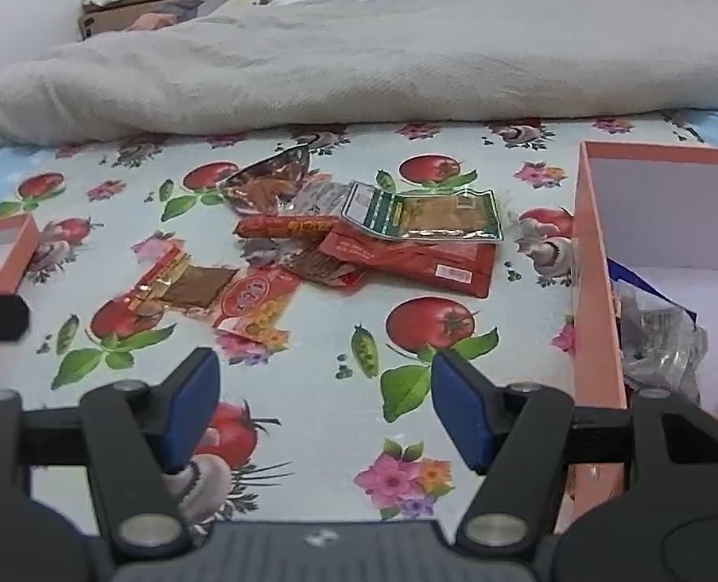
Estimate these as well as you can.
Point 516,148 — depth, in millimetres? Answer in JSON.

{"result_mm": 661}

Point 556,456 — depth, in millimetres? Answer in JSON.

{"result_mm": 75}

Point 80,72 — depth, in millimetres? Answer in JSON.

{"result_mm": 754}

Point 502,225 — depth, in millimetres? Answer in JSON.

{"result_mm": 545}

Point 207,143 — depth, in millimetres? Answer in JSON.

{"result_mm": 754}

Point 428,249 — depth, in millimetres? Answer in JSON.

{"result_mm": 492}

